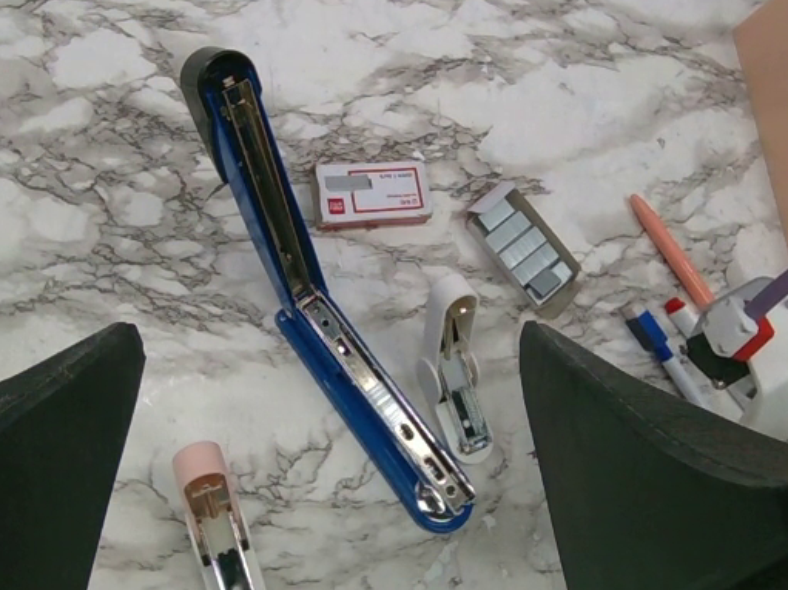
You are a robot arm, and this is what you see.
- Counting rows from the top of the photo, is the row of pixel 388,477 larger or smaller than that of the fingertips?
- larger
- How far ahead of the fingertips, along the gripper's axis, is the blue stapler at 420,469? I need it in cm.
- 5.5 cm
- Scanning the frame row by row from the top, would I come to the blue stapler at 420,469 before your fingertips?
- no
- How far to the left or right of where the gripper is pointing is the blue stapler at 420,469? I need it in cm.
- 3.8 cm to the right
